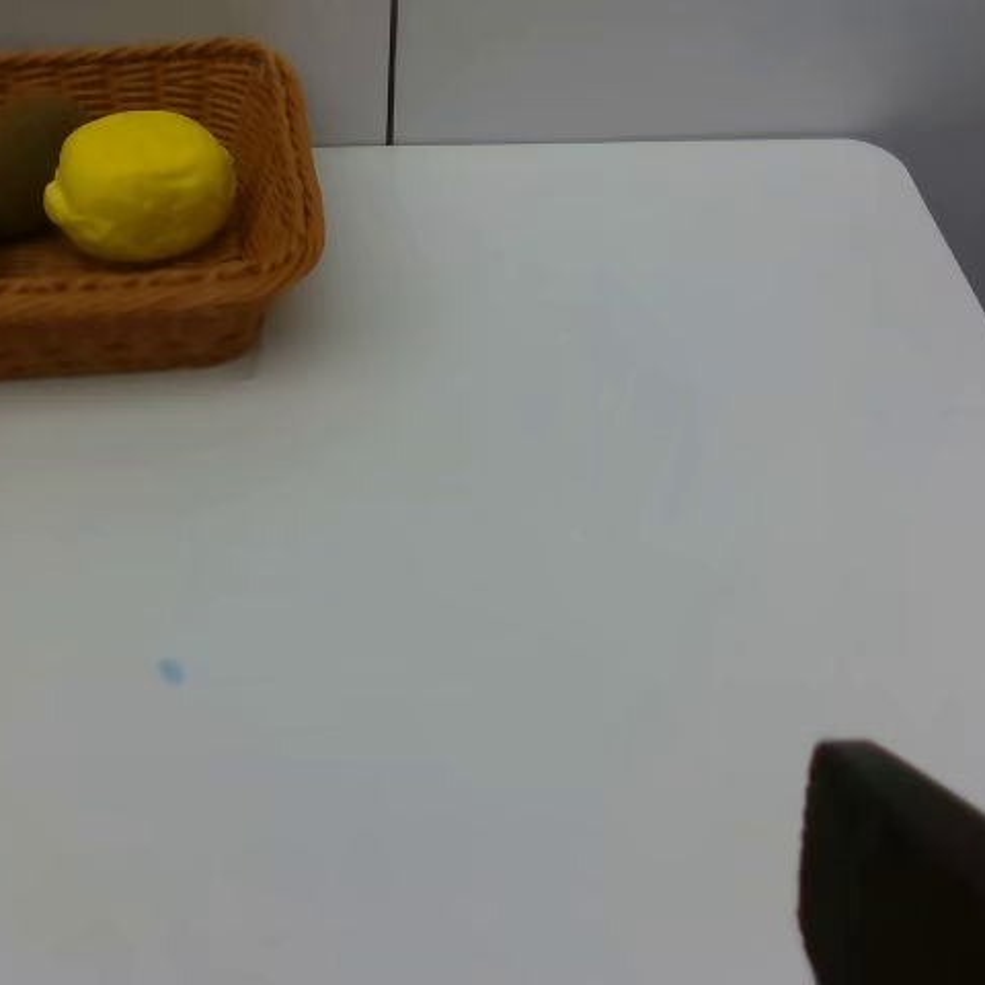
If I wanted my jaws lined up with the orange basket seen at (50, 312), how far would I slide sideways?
Left by 11.5 cm.
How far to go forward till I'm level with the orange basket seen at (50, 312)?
37.4 cm.
